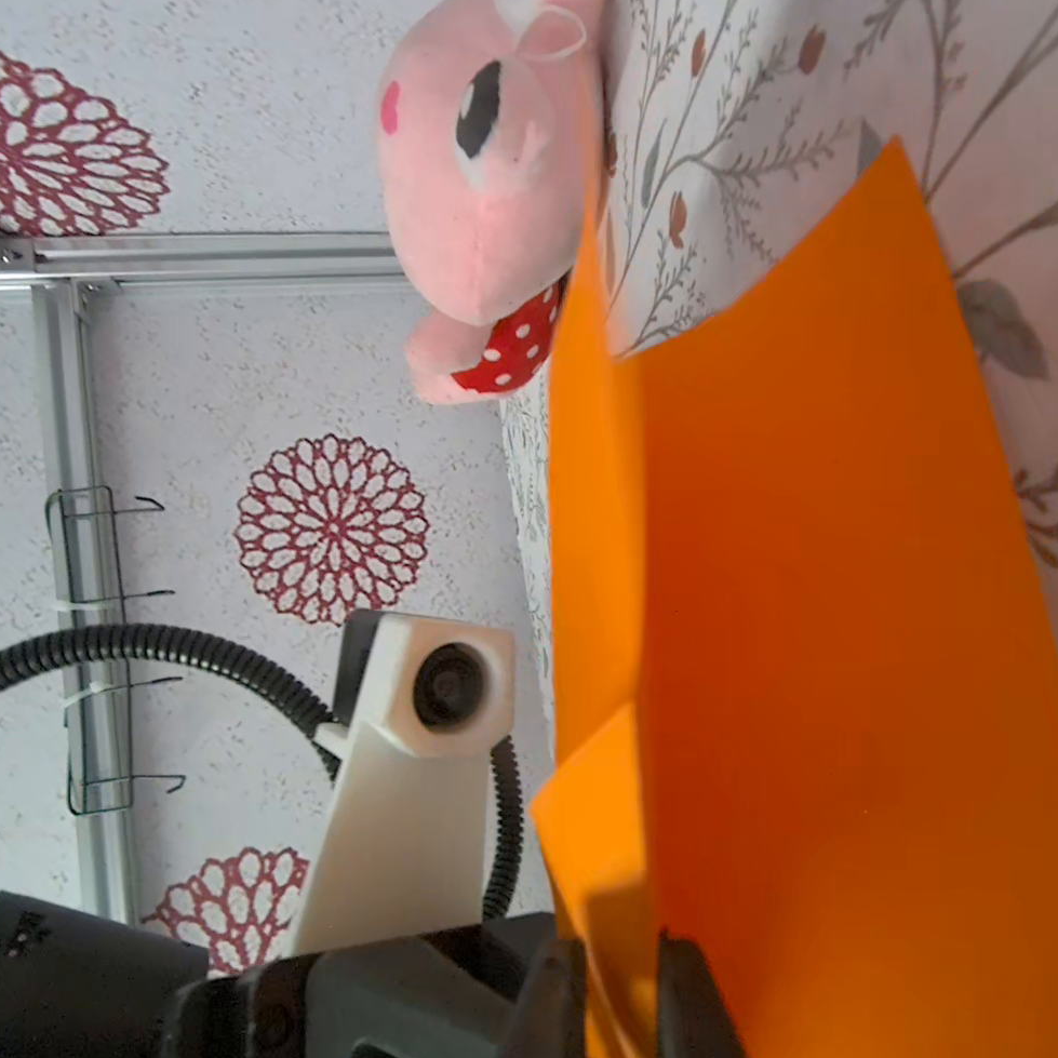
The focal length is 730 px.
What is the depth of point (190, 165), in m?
0.558
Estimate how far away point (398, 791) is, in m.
0.173
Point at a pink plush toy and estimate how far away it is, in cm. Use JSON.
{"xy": [487, 86], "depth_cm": 22.8}
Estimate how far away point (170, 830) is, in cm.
60.2
